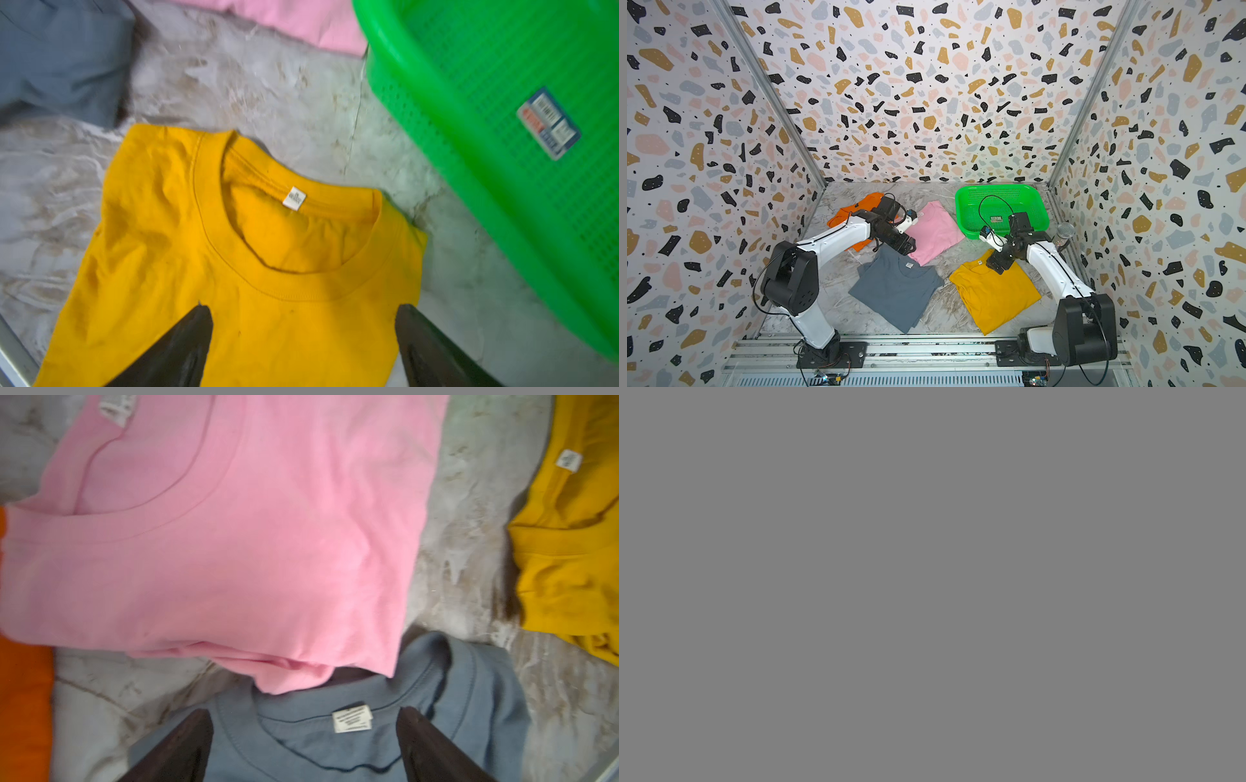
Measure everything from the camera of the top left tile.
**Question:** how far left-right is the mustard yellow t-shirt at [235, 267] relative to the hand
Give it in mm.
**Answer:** 60mm left

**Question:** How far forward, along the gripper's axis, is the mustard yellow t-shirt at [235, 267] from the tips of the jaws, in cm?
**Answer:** about 7.3cm

